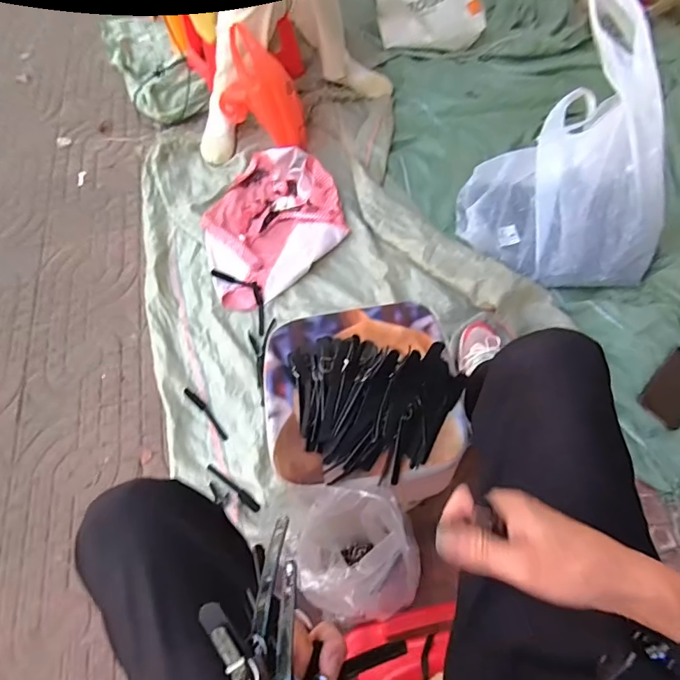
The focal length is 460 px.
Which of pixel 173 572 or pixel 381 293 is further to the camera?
pixel 381 293

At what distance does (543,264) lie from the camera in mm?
980

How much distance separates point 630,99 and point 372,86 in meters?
0.817

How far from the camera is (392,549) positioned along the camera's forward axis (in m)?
0.492

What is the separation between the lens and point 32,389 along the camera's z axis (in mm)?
993

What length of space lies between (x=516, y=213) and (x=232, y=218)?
2.282 feet

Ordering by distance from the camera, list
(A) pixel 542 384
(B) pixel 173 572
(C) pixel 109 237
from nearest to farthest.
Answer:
(B) pixel 173 572 → (A) pixel 542 384 → (C) pixel 109 237

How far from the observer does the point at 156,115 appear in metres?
1.429

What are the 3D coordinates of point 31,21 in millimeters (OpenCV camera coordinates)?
(-1241, -1280, 1851)

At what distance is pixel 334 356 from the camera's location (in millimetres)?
615

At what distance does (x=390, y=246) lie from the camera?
1084 millimetres

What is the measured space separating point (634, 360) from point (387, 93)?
3.472ft

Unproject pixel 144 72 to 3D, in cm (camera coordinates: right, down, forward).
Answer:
(-69.7, -95.1, 163.5)

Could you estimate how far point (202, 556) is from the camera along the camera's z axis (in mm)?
388

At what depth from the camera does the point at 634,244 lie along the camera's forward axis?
92.2 centimetres

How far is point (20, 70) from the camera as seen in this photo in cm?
172.9

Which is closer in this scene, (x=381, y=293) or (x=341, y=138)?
(x=381, y=293)

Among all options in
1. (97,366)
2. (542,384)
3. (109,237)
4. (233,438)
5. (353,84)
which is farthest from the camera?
(353,84)

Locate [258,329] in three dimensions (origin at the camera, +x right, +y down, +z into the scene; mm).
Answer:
(-181, -23, 1016)

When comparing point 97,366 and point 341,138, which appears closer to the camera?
point 97,366

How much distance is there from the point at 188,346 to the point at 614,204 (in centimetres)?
92.3

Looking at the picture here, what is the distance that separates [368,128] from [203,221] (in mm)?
518

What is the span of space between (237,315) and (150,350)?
0.209m
